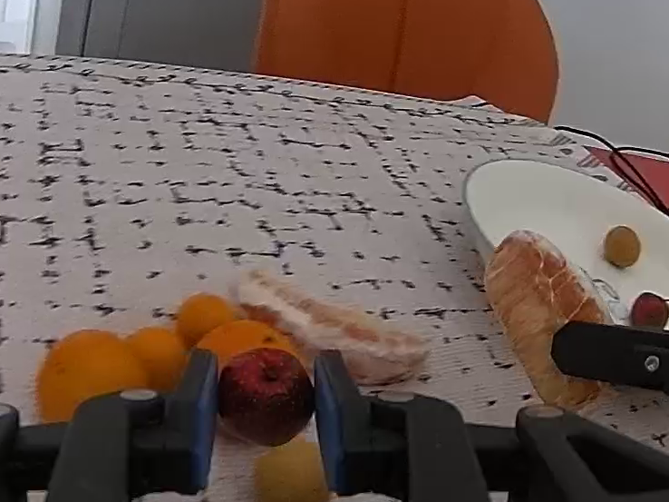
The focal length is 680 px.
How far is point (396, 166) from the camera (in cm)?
45.1
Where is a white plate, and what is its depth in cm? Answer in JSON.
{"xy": [571, 208], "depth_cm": 42.7}
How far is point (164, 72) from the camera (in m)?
0.506
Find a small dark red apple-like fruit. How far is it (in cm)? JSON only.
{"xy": [264, 388], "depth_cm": 13.4}
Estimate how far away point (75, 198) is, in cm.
33.0
